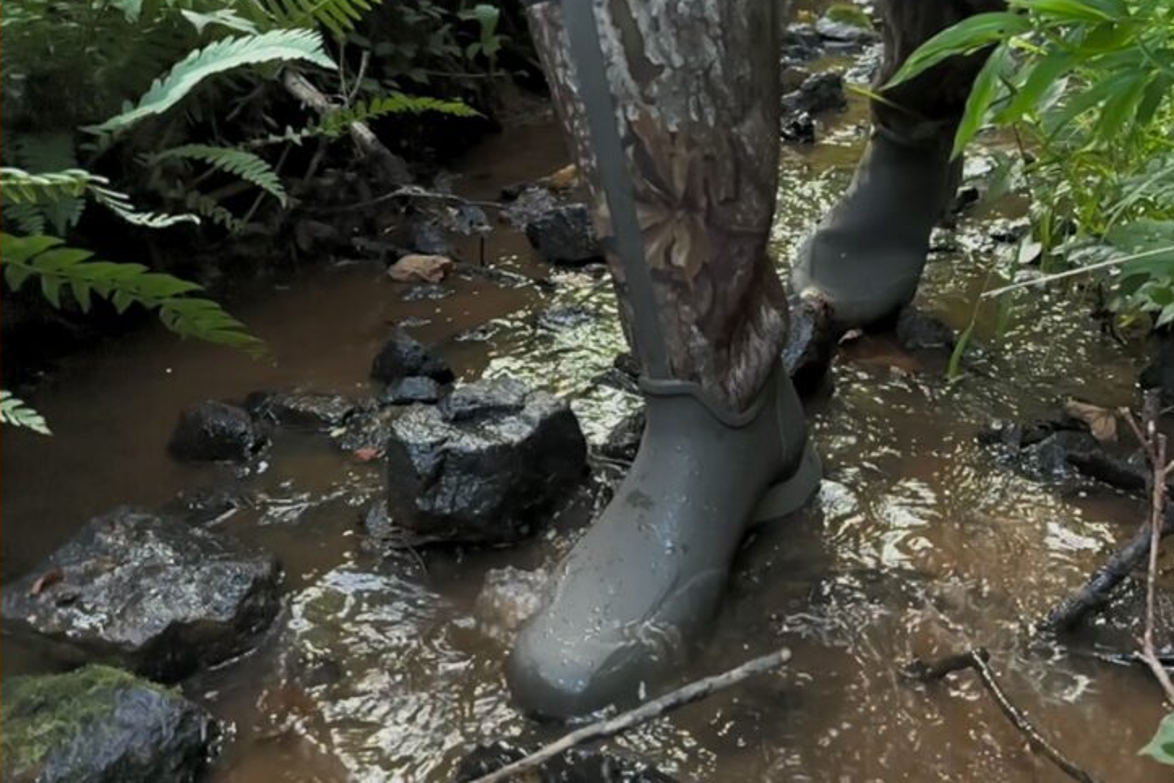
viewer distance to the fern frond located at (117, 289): 4.3 ft
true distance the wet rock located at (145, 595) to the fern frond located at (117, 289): 0.8 ft
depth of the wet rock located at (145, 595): 4.3 ft
